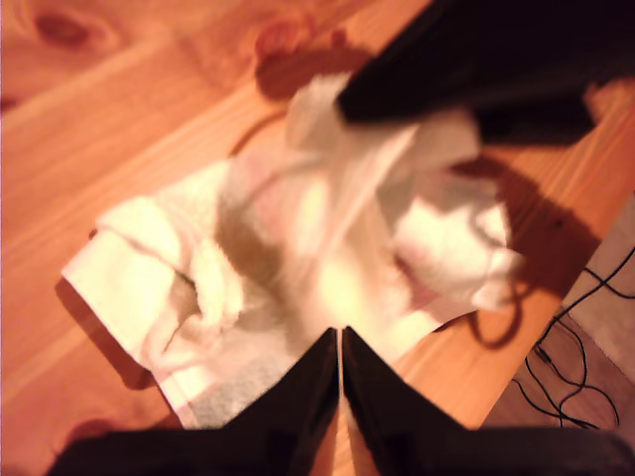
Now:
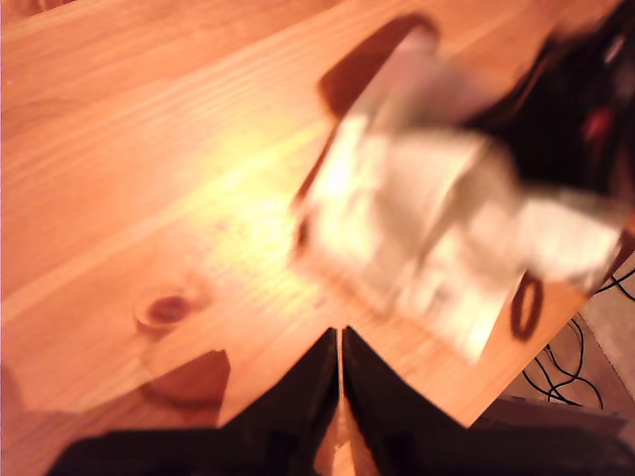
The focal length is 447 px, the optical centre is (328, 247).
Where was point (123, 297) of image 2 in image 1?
[36, 428]
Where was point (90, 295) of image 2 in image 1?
[2, 432]
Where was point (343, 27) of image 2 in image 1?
[243, 112]
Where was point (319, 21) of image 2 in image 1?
[218, 111]
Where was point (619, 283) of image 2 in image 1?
[607, 282]
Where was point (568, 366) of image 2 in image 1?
[573, 376]
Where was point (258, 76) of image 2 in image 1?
[160, 175]
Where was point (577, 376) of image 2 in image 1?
[585, 384]
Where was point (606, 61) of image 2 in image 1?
moved
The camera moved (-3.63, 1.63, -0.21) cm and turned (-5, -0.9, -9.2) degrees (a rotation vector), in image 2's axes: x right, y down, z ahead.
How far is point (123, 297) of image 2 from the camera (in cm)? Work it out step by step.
In image 1: (36, 428)
Lens distortion: small
Without the rotation = (36, 428) rotated by (5, 0.9, 9.2) degrees = (32, 337)
Shift in x = 32 - 123 = -91 px
Pixels from centre = 32 - 328 = -296 px
Depth = (focal length * move right - pixels from centre * move ahead) / shift = (447 * (-3.63) - (-296) * (-0.21)) / (-91) = (-1622.61 - 62.16) / (-91) = -1684.77 / (-91) = 18.5 cm
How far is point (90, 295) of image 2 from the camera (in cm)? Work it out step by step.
In image 1: (2, 432)
Lens distortion: small
Without the rotation = (2, 432) rotated by (5, 0.9, 9.2) degrees = (0, 335)
Shift in x = 0 - 90 = -90 px
Pixels from centre = 0 - 328 = -328 px
Depth = (focal length * move right - pixels from centre * move ahead) / shift = (447 * (-3.63) - (-328) * (-0.21)) / (-90) = (-1622.61 - 68.88) / (-90) = -1691.49 / (-90) = 18.8 cm
